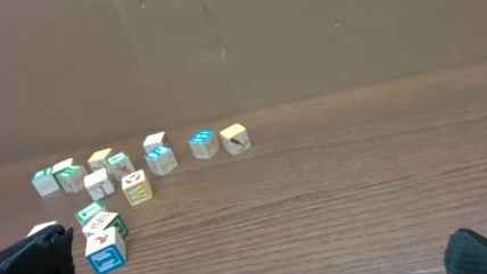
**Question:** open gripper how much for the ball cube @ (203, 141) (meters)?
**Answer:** 0.039 m

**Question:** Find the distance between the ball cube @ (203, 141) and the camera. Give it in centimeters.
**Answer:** 52.7 cm

